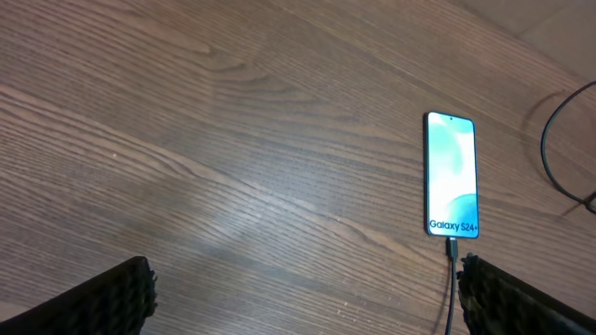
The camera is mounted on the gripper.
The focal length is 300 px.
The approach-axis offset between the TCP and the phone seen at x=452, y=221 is 9 in.
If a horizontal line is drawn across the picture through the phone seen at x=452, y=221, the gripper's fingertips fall below it.
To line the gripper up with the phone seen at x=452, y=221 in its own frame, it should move 7 in to the right and 6 in down.
